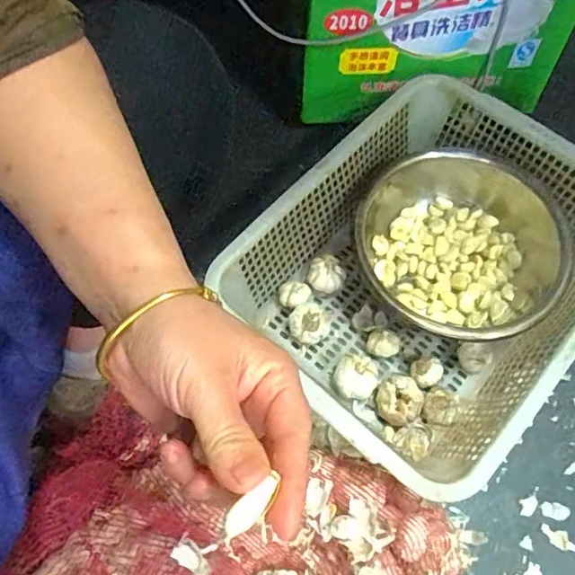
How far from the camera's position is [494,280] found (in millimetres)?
742

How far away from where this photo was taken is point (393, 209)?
79.7 cm

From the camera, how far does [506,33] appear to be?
739mm

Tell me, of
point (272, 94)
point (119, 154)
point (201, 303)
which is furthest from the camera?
point (272, 94)

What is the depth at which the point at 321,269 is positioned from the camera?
73.1cm

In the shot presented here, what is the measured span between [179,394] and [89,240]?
0.097 m

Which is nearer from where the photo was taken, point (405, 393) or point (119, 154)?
point (119, 154)

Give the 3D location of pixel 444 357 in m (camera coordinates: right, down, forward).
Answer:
(0.208, 0.092, 0.711)

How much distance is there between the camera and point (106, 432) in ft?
2.070

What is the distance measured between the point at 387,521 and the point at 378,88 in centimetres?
58.6

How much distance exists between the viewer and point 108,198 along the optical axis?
286 mm

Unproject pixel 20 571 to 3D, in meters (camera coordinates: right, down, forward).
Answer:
(-0.288, 0.306, 0.577)

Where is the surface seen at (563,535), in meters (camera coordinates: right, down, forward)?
(0.321, 0.288, 0.624)

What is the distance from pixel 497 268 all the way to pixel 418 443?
0.271m

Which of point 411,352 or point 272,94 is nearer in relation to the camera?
point 411,352

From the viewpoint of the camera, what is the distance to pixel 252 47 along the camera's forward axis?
767 millimetres

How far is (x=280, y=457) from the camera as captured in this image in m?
0.235

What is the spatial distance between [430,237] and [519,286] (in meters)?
0.142

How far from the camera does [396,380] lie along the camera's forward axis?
66.7 cm

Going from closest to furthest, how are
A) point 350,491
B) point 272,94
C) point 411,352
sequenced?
point 350,491, point 411,352, point 272,94

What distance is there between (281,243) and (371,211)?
0.581 ft

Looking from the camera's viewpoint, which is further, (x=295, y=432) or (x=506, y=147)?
(x=506, y=147)

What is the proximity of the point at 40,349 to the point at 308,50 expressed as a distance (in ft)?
1.801
